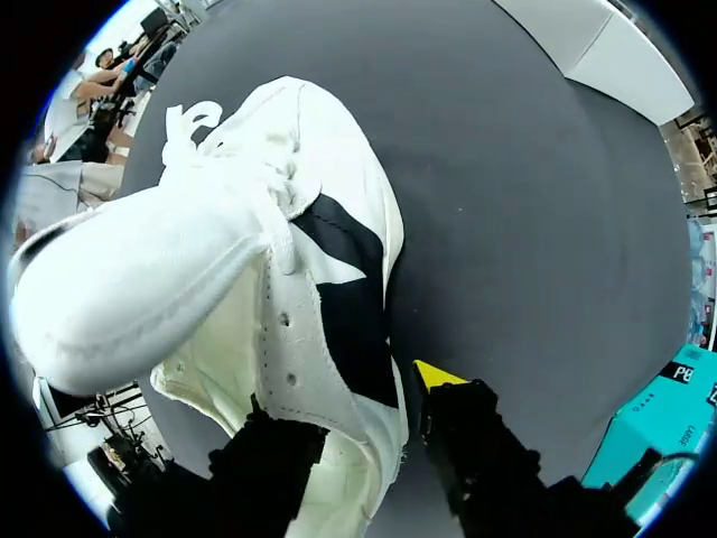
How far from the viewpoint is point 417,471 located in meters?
0.156

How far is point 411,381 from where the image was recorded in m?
0.152

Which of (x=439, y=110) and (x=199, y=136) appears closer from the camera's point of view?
(x=439, y=110)

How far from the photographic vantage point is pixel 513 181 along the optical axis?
0.465 feet

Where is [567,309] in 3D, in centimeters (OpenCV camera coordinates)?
(15.1, 2.7, 13.9)

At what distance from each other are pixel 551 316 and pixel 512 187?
0.332ft

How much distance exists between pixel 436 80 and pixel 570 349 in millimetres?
254

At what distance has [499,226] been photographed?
14.4 centimetres

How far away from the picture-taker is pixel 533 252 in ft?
0.465

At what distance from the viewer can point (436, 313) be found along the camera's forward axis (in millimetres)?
151

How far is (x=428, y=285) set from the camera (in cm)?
15.1

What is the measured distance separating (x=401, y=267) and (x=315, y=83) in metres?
0.184

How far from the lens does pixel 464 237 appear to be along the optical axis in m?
0.147

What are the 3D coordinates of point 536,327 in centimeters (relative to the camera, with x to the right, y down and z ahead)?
(11.9, 3.8, 14.2)

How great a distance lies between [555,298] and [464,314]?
0.254 feet

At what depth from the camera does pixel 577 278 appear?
5.39 inches

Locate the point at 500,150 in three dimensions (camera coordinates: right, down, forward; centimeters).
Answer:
(9.4, -9.5, 14.2)

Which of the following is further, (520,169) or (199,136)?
(199,136)

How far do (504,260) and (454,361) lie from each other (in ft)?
0.256

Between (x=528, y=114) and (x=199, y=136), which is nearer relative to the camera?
(x=528, y=114)

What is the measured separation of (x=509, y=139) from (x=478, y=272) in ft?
0.366
